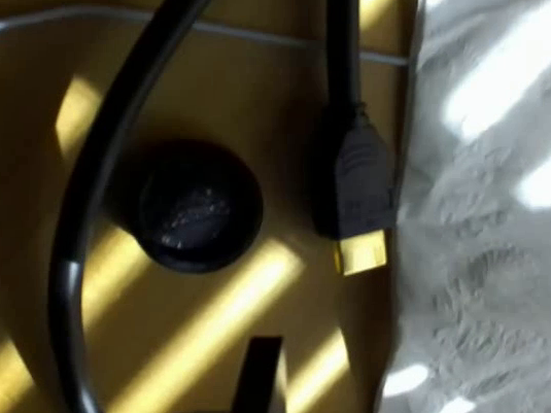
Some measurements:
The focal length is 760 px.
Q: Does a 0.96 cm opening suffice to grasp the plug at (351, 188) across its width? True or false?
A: false
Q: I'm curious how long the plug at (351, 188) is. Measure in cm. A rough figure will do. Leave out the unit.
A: 4
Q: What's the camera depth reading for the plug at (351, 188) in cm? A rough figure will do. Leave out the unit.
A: 18
